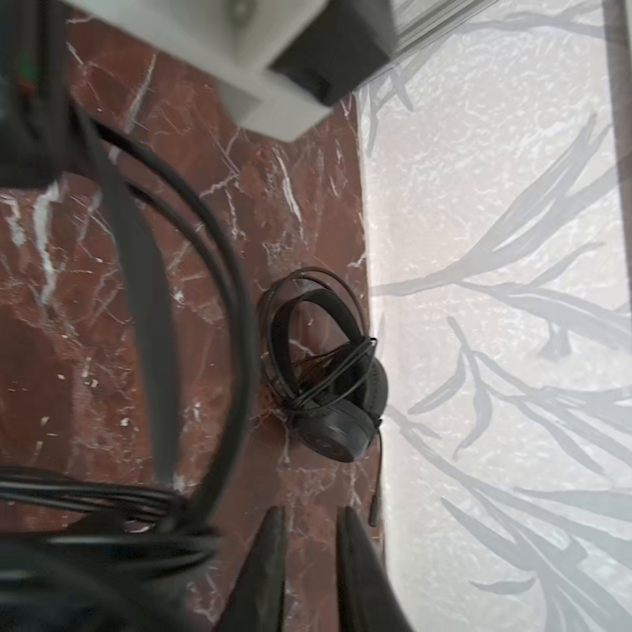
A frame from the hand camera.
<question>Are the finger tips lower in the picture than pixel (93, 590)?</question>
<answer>No.</answer>
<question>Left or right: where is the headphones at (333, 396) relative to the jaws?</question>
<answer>Right.</answer>
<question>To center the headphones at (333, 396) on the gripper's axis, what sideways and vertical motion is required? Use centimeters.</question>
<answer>It's 3.4 centimeters right and 18.0 centimeters down in the gripper's frame.</answer>
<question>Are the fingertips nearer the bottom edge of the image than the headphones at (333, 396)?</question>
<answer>Yes.</answer>
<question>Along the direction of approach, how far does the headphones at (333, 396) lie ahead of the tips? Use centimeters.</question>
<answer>Around 27.7 centimeters to go.</answer>
